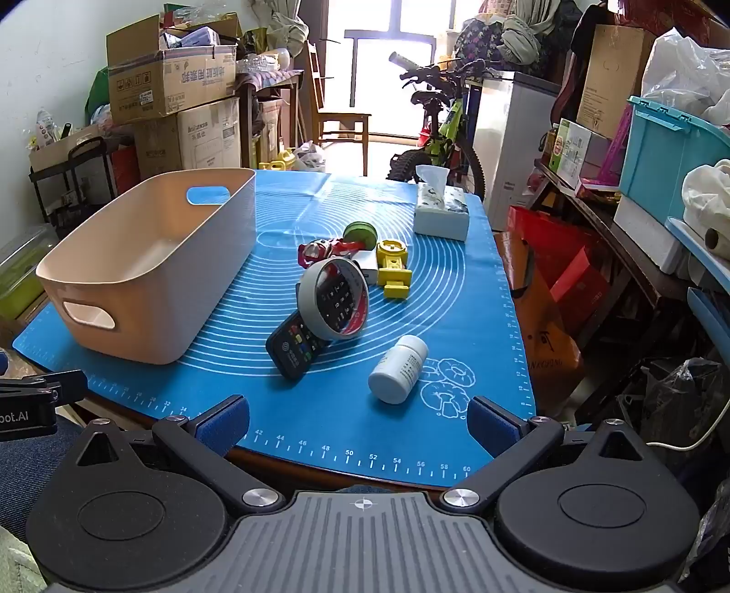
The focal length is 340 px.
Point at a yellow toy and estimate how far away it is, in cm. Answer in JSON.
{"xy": [391, 254], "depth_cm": 45.6}
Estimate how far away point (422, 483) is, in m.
0.246
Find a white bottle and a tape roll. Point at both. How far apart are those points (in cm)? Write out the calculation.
White bottle: pixel (396, 373), depth ≈ 28.3 cm
Tape roll: pixel (315, 274), depth ≈ 31.8 cm
Offset across the image ≈ 11.4 cm
Depth offset = 31.8 - 28.3 = 3.5 cm
Distance = √(offset across the image² + depth offset²) = √(11.4² + 3.5²) = 11.9 cm
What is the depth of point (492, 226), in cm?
159.9
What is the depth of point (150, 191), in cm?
43.4
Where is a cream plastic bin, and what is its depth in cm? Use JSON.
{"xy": [138, 278], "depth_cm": 23.2}
